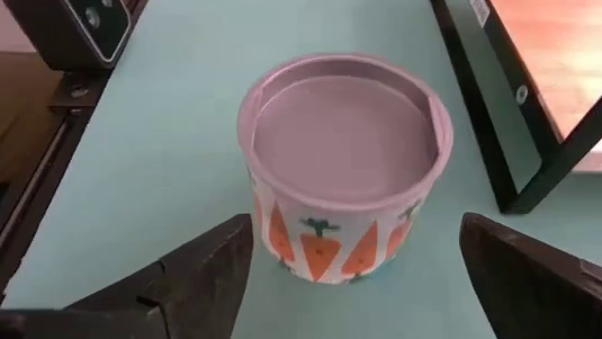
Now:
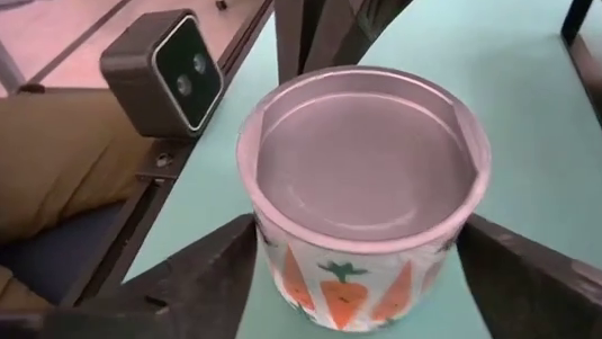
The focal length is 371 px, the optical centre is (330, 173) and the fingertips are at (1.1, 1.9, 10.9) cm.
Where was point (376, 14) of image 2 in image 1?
out of view
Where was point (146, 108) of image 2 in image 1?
[58, 38]
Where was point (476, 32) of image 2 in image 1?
out of view
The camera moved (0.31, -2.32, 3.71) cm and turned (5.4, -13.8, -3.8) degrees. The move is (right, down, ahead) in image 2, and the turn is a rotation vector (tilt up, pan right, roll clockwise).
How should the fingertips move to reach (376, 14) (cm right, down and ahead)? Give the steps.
Same point in image 1: out of view, so can't triangulate
Depth by eye ≈ 12.3 cm
Right of the camera = (x − centre x) × depth / focal length = (376 − 330) × 12.3 / 371 = 1.5 cm
Down from the camera = (y − centre y) × depth / focal length = (14 − 173) × 12.3 / 371 = -5.3 cm
From the fingertips = (right, down, depth) − fingertips = (1.5, -5.3, 12.3) − (1.1, 1.9, 10.9) = (0.4, -7.2, 1.4) cm
Would the fingertips close on that exact spot? no
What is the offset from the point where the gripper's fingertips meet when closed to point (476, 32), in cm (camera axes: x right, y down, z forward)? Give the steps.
Same point in image 1: out of view, so can't triangulate
Depth by eye ≈ 24.1 cm
Right of the camera = (x − centre x) × depth / focal length = (476 − 330) × 24.1 / 371 = 9.5 cm
Down from the camera = (y − centre y) × depth / focal length = (32 − 173) × 24.1 / 371 = -9.2 cm
From the fingertips = (right, down, depth) − fingertips = (9.5, -9.2, 24.1) − (1.1, 1.9, 10.9) = (8.4, -11.1, 13.2) cm
Would the fingertips close on that exact spot? no
